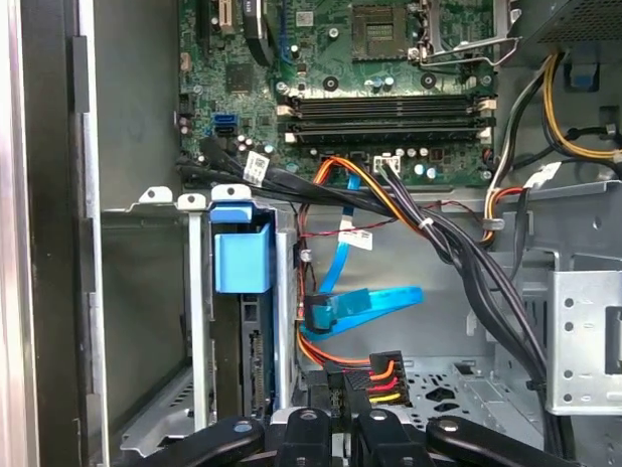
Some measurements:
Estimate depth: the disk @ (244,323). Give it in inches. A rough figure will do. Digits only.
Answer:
7
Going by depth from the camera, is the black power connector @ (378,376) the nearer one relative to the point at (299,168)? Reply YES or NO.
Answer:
YES
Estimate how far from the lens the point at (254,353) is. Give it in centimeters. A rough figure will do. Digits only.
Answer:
18
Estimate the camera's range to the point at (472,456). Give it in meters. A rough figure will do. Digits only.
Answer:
0.10
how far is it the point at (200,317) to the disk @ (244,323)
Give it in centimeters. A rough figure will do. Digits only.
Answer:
2
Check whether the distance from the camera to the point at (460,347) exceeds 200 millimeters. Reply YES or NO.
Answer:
YES
